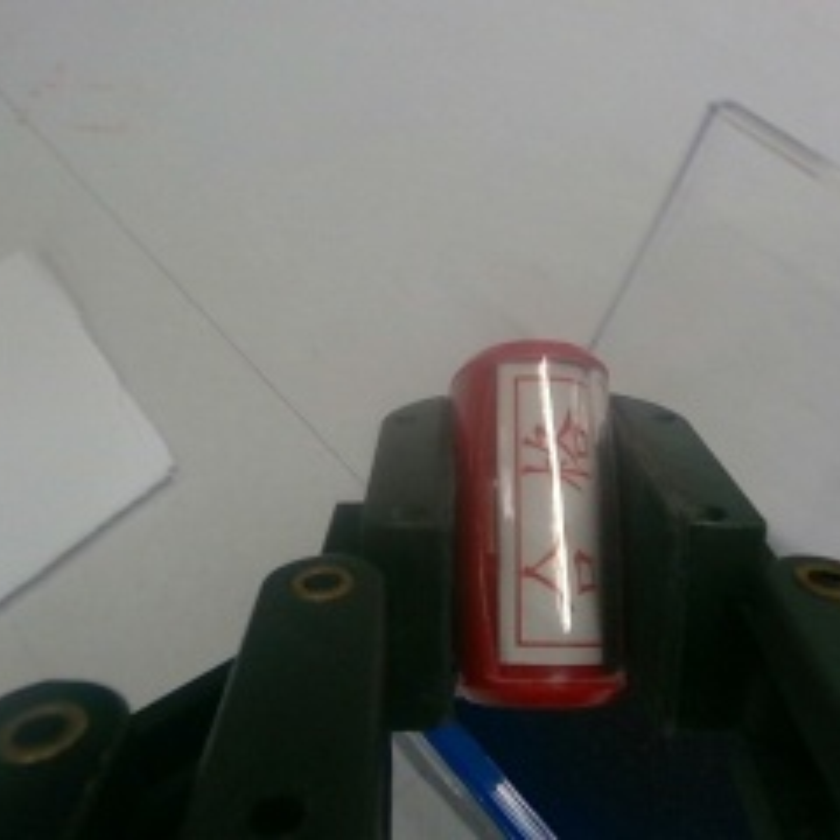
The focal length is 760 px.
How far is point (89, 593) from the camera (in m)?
0.197
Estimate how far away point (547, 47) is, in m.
0.295
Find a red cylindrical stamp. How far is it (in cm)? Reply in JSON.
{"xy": [530, 400], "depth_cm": 9.2}
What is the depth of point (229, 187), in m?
0.265
